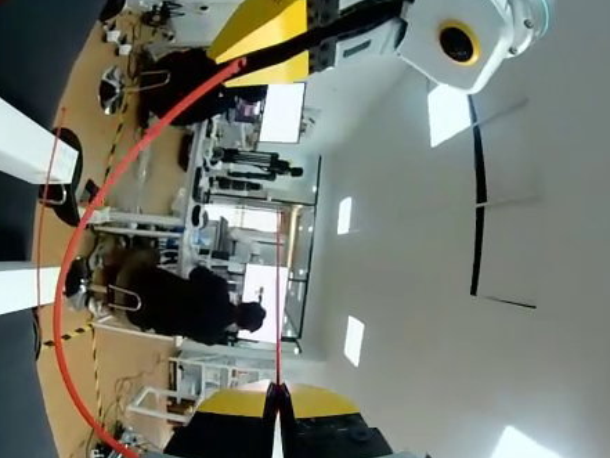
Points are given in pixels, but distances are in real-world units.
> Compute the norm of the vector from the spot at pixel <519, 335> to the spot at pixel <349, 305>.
about 301 cm
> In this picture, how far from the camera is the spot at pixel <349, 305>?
about 412 cm
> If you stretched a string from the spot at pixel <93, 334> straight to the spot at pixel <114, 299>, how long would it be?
about 68 cm
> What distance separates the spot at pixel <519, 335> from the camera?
about 120 cm
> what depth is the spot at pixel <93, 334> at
about 169 cm
